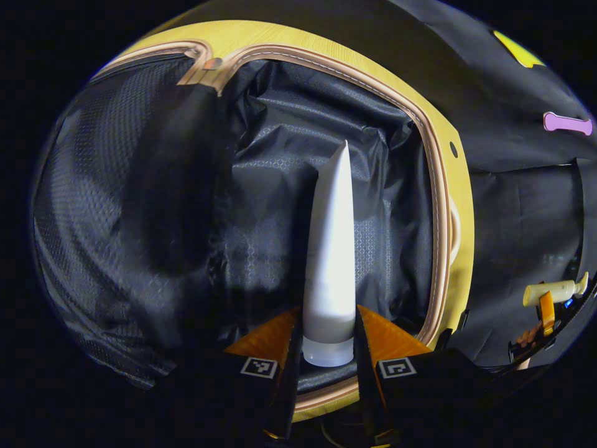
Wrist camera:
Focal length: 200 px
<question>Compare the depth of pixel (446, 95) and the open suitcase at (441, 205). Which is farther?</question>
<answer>pixel (446, 95)</answer>
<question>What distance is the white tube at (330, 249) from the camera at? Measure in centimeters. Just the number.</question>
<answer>11.2</answer>
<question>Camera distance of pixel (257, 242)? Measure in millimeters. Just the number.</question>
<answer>137</answer>
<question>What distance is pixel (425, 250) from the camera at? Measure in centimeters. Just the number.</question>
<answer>17.1</answer>
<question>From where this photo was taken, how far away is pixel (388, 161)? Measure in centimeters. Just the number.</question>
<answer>20.5</answer>
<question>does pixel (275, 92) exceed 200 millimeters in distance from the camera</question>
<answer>No</answer>
